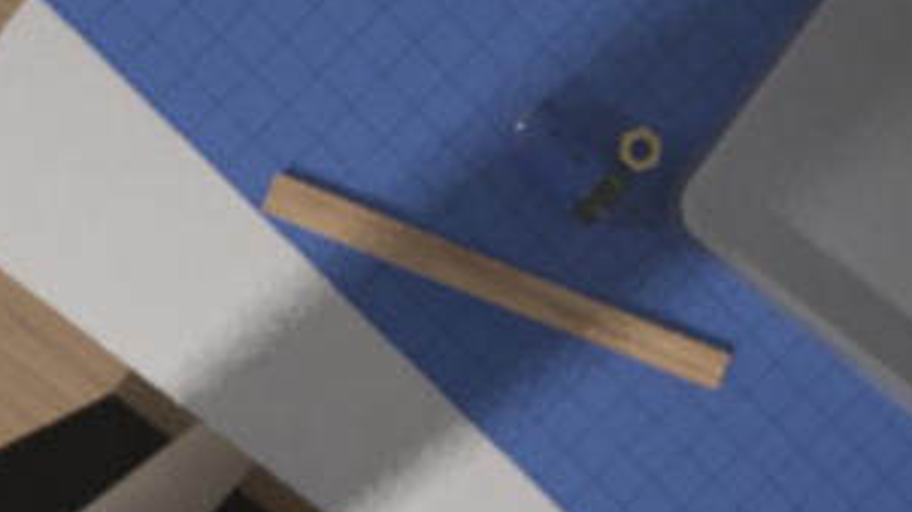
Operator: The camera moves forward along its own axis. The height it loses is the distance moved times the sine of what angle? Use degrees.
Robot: 87°
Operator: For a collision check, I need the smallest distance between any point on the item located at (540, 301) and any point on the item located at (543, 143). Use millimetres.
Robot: 29mm
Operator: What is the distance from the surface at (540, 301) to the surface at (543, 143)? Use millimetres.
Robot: 69mm
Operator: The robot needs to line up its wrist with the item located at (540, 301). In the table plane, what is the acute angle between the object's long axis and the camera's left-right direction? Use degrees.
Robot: 22°
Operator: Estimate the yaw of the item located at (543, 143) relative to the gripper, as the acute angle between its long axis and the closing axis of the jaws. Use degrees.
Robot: 46°
